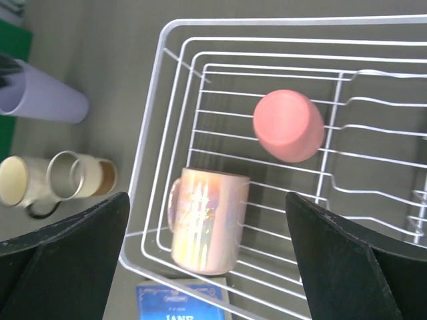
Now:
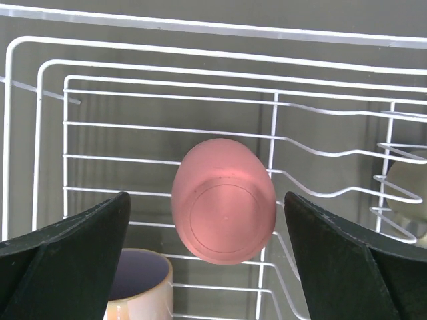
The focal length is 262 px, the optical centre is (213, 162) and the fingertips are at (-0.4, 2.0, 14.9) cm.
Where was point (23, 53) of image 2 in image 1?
[188, 47]
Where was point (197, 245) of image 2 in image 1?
[262, 130]
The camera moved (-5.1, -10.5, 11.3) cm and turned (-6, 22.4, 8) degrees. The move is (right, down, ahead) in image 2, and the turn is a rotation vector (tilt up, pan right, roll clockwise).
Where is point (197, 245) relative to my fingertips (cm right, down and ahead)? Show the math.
In image 1: (262, 130)
Lens distortion: small
Without the rotation = (262, 130) rotated by (6, -22.4, -8) degrees = (151, 102)
Disparity in y = 102 - 245 = -143 px
Pixels from centre = 102 - 162 = -60 px
Depth = (focal length * move down - pixels from centre * move ahead) / disparity = (262 * (-10.5) - (-60) * 11.3) / (-143) = (-2751 - (-678)) / (-143) = -2073 / (-143) = 14.5 cm
Right of the camera = (x - centre x) * depth / focal length = (197 - 213) * 14.5 / 262 = -0.9 cm
Down from the camera = (y - centre y) * depth / focal length = (245 - 162) * 14.5 / 262 = 4.6 cm
Offset = (right, down, depth) - fingertips = (-0.9, 4.6, 14.5) - (-0.4, 2.0, 14.9) = (-0.5, 2.6, -0.4) cm
If I closed now, would that point be between the fingertips? maybe
